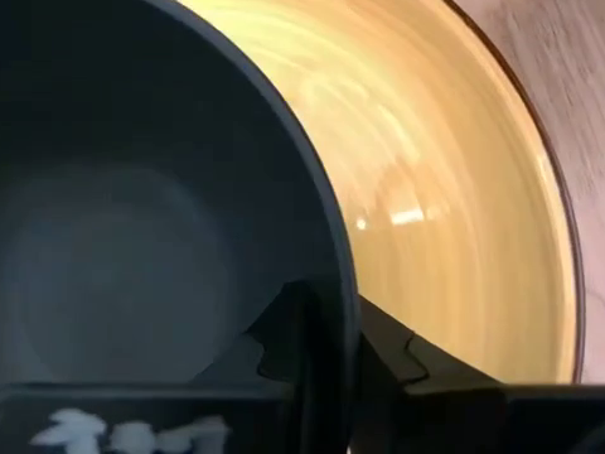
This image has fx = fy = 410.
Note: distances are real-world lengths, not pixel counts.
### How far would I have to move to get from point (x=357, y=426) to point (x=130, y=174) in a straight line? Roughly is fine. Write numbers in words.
ten centimetres

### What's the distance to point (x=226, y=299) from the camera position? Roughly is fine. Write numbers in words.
thirteen centimetres

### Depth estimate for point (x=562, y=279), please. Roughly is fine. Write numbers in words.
twelve centimetres

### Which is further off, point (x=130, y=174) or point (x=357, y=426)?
point (x=130, y=174)

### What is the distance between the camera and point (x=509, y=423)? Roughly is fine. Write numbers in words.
four centimetres

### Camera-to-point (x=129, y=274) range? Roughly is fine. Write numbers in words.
thirteen centimetres

